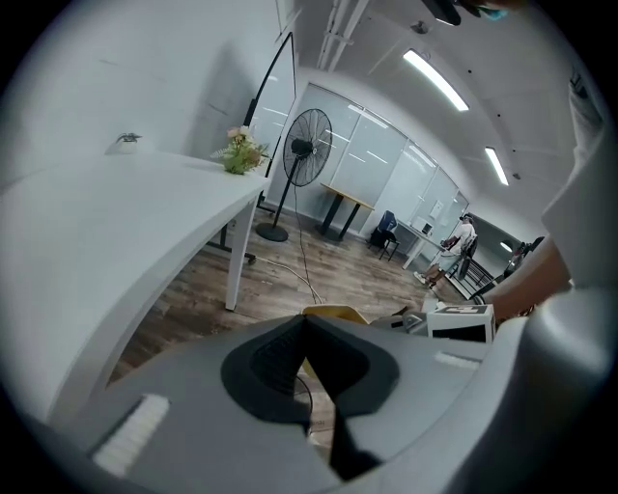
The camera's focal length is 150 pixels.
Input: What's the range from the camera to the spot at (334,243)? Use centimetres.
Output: 230 cm or so.
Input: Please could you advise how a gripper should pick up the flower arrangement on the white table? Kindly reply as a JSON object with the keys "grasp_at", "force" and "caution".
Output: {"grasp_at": "the base, below the flowers and leaves", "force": "gentle", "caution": "Avoid crushing the petals, and keep it upright while lifting."}
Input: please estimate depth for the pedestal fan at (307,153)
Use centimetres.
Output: Approximately 135 cm.
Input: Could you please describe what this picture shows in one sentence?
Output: A wide-angle view over a gripper's dark jaws shows a bright room with a wood-look floor, white furniture, glass-like panels along the far wall, and a person seated in the background.
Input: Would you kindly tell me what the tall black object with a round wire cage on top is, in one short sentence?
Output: It is a standing fan.
